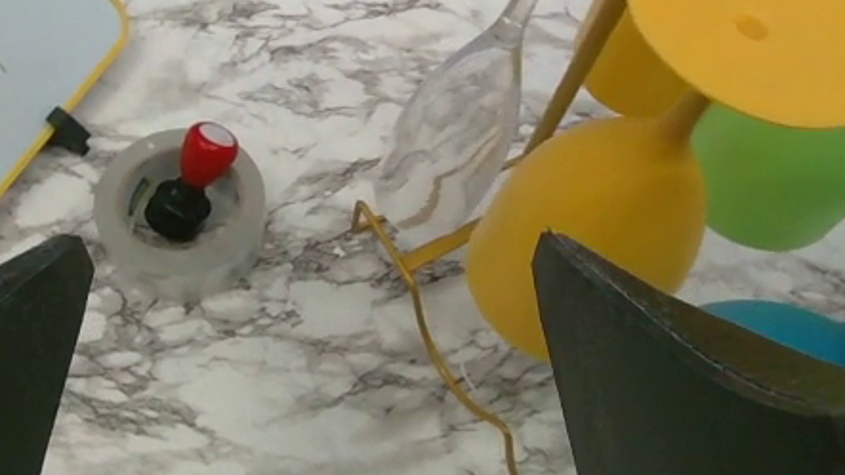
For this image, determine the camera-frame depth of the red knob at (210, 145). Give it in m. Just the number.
0.469
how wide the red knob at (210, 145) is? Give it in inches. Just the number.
1.3
